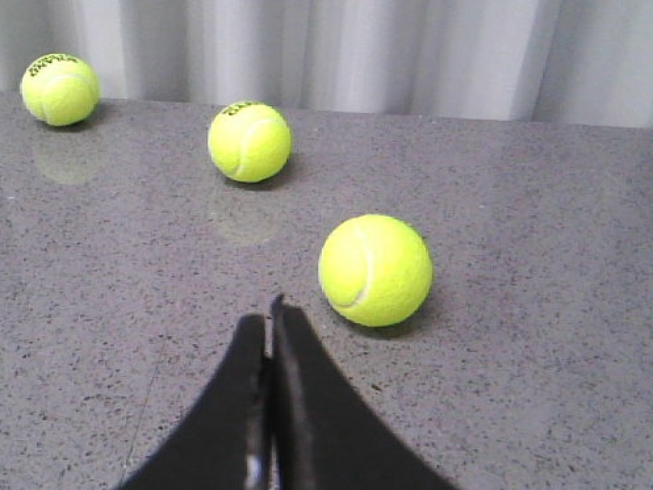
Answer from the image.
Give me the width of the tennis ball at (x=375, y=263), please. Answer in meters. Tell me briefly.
The tennis ball at (x=375, y=263) has a width of 0.066 meters.
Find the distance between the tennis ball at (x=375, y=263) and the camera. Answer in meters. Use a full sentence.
By my estimate, the tennis ball at (x=375, y=263) is 0.366 meters from the camera.
